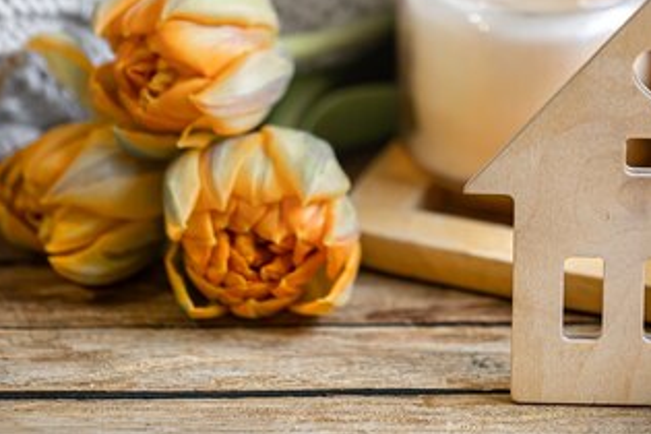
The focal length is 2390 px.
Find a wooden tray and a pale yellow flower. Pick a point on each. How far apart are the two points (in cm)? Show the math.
Wooden tray: at (486, 246), depth ≈ 74.8 cm
Pale yellow flower: at (178, 63), depth ≈ 70.6 cm
Offset across the image ≈ 10.7 cm
Depth offset = 74.8 - 70.6 = 4.2 cm
Straight-line distance = sqrt(offset across the image^2 + depth offset^2) = sqrt(10.7^2 + 4.2^2) = 11.5 cm
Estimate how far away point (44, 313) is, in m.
0.734
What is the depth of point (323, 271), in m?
0.725
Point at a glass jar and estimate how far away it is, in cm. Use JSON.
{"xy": [507, 9], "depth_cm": 76.0}
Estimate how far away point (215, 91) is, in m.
0.708
